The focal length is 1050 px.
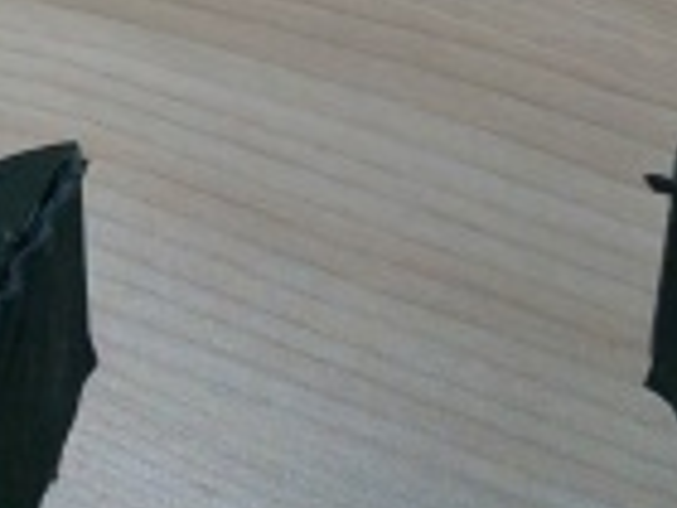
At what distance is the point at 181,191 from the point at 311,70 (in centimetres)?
3.4

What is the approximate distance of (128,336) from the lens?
0.16 m

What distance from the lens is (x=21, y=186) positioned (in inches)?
3.58

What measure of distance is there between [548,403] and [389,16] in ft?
0.26

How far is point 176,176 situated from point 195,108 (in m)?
0.01

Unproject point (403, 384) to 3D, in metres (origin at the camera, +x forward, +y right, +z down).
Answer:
(0.158, 0.009, 0.019)

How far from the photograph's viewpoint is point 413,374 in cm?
15.9

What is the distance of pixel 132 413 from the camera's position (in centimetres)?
15.4

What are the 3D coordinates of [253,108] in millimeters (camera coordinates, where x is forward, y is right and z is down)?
(183, -15, -26)

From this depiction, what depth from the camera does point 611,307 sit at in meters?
0.17

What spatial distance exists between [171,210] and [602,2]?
91 mm

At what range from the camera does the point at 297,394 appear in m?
0.16

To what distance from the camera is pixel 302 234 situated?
17.0 centimetres

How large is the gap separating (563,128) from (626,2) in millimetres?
34

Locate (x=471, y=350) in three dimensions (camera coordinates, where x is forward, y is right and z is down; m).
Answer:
(0.161, 0.020, 0.014)

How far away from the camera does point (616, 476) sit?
0.15 meters

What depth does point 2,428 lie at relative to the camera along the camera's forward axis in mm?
76
